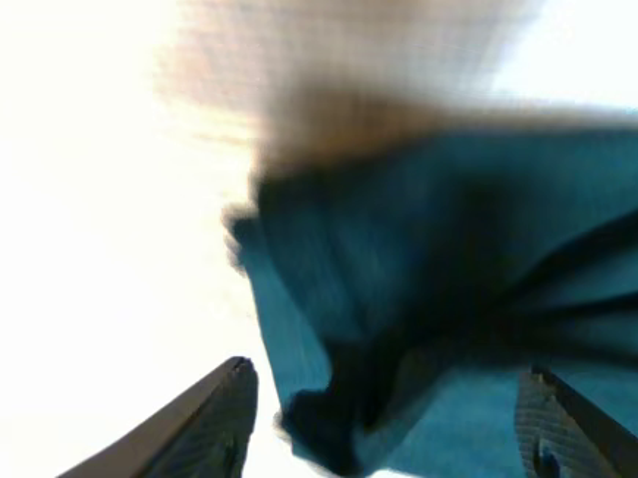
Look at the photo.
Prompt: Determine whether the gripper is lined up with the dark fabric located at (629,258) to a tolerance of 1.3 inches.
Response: no

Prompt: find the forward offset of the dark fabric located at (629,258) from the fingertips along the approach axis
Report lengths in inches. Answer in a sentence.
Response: Depth-wise, along the approach, the dark fabric located at (629,258) lies in front of the fingers by 2.4 inches.

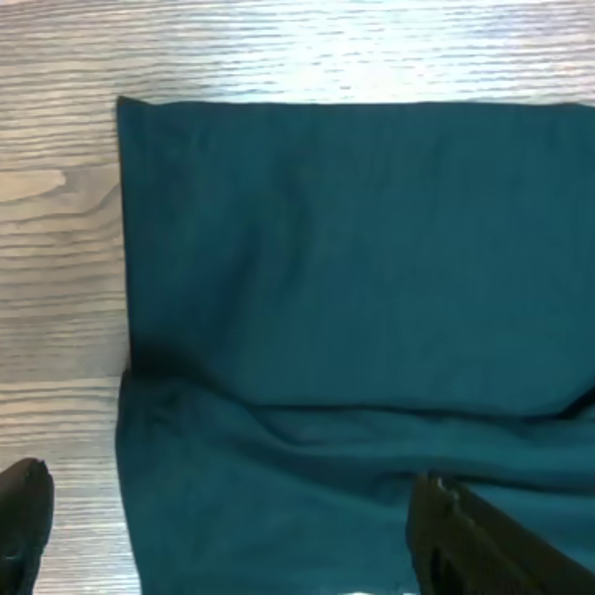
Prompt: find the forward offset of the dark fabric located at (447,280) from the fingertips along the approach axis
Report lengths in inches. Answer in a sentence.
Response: Depth-wise, along the approach, the dark fabric located at (447,280) lies in front of the fingers by 8.5 inches.

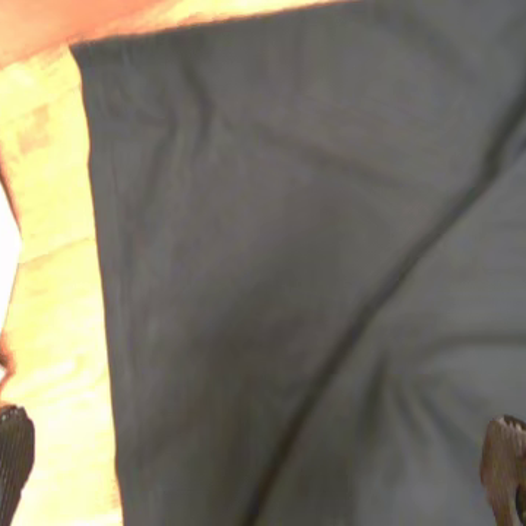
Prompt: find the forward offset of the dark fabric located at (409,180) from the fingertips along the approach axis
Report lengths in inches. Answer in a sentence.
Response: Depth-wise, along the approach, the dark fabric located at (409,180) lies in front of the fingers by 10.2 inches.

